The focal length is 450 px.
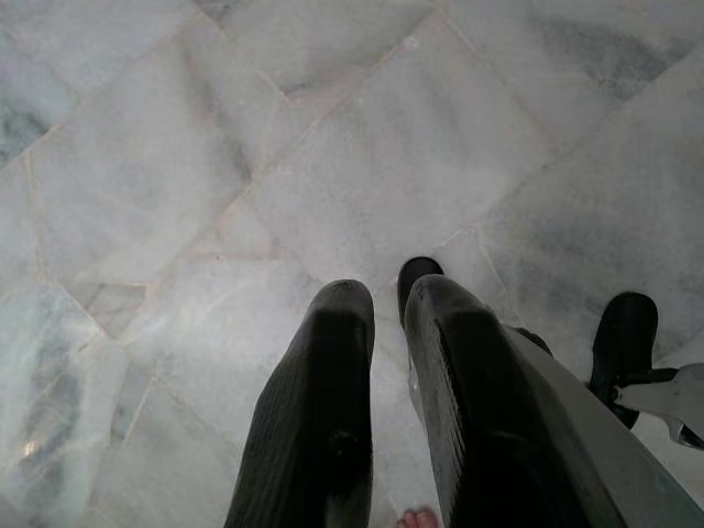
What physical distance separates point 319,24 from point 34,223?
547mm

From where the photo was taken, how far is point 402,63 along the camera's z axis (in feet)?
2.141

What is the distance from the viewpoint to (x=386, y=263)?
662mm

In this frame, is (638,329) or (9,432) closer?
(638,329)

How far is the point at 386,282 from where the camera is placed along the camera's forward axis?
2.175 ft

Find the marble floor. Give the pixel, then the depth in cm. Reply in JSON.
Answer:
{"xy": [166, 166], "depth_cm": 68.8}

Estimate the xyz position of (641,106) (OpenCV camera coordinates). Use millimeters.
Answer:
(406, -222, 630)

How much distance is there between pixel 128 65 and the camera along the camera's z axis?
2.266 feet

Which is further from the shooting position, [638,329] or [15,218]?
[15,218]

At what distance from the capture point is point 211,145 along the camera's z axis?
26.79 inches

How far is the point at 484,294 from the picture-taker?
652 mm

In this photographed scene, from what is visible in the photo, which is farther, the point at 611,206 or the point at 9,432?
the point at 9,432

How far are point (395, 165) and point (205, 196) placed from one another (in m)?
0.293

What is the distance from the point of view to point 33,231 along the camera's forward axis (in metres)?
0.712

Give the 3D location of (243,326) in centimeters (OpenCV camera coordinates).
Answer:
(-17.1, 9.7, 68.3)

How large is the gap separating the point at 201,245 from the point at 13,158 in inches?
13.50

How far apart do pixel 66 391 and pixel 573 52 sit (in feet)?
3.051

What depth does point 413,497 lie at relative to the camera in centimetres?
67.1
